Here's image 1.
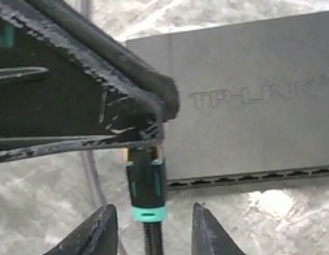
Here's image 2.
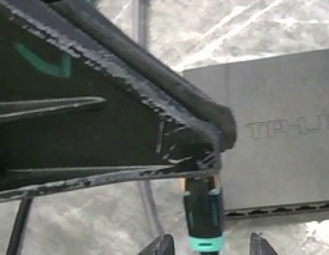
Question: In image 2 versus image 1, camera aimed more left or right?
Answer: left

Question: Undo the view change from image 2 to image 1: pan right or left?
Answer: left

